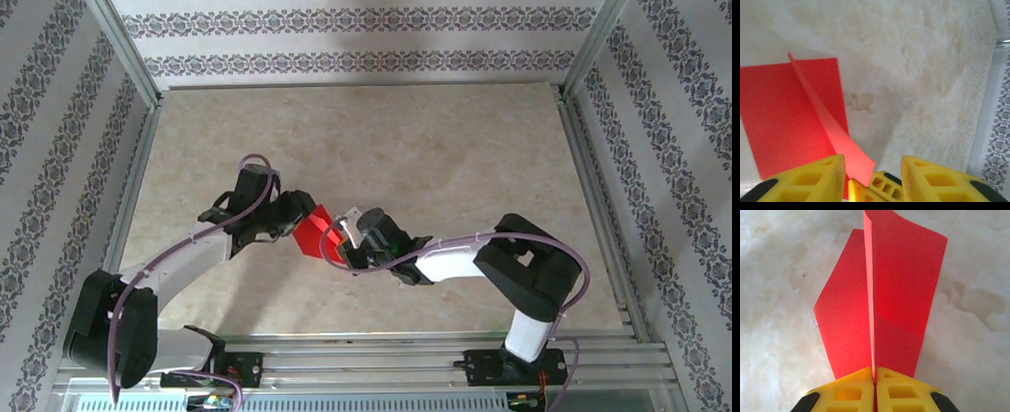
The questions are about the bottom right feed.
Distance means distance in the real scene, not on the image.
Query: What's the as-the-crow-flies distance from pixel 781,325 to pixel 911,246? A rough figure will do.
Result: About 14 centimetres.
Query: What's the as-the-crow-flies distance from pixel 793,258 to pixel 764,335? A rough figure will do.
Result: About 9 centimetres.
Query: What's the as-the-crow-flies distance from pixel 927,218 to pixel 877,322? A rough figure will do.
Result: About 12 centimetres.
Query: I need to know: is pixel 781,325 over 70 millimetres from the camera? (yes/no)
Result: Yes.
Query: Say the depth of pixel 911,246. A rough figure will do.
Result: About 15 centimetres.
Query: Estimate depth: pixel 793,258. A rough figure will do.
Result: About 18 centimetres.
